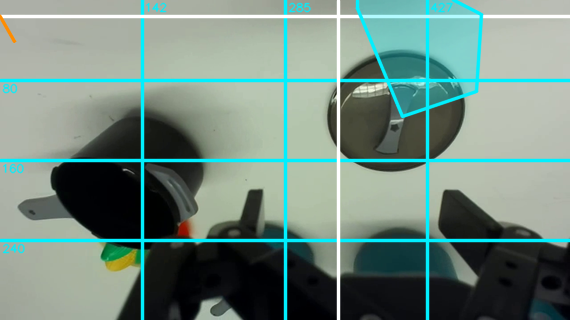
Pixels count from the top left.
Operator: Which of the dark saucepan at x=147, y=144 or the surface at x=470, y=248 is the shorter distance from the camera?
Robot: the surface at x=470, y=248
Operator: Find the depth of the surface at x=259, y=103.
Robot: 304 mm
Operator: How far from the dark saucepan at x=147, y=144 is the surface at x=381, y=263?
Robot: 254 mm
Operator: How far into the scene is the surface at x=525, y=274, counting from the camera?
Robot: 87 mm
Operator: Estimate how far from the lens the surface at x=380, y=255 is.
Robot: 340 mm
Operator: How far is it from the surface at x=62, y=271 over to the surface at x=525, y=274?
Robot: 630 mm
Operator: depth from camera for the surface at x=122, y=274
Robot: 504 mm
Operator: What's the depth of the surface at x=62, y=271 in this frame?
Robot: 528 mm
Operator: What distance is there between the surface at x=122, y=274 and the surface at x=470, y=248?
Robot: 513 mm
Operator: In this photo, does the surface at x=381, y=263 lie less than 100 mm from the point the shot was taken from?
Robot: no
